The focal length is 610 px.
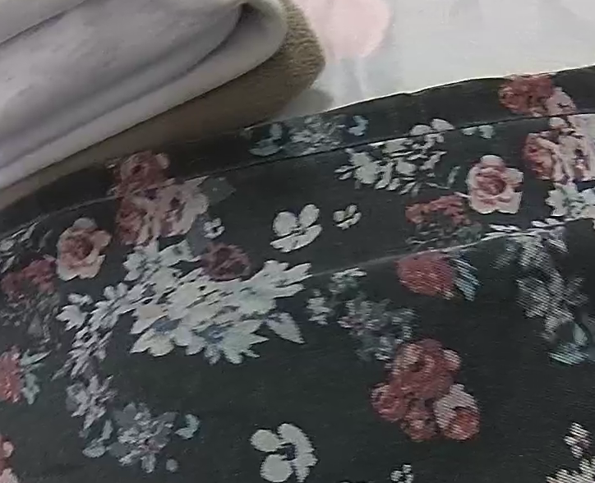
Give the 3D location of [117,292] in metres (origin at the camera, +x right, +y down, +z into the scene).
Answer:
(-0.059, 0.016, 0.196)

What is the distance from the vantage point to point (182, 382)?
17.5cm

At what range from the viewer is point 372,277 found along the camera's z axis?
18.0 cm

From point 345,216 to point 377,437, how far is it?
0.230 feet

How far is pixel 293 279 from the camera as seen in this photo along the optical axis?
0.610ft

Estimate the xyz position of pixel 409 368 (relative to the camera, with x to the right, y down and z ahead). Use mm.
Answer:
(32, 34, 166)

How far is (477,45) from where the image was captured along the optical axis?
0.842 feet

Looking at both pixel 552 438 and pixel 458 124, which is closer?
pixel 552 438

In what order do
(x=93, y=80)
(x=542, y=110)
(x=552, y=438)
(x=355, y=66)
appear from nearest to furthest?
(x=552, y=438)
(x=93, y=80)
(x=542, y=110)
(x=355, y=66)

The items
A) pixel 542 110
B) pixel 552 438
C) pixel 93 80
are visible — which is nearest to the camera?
pixel 552 438

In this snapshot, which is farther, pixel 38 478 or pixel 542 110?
pixel 542 110

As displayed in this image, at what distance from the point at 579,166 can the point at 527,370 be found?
7.4 cm

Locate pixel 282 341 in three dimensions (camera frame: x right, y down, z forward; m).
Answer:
(-0.004, 0.029, 0.176)

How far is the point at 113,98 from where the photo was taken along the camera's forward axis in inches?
7.35

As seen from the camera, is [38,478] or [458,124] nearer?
[38,478]

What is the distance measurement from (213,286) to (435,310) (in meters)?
0.068

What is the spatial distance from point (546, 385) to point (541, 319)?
0.019 meters

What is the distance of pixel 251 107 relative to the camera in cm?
22.7

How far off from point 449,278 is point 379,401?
0.041m

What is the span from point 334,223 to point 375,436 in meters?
0.068

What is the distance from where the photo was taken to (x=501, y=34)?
0.848ft

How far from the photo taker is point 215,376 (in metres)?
0.174

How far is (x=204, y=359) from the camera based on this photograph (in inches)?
6.98
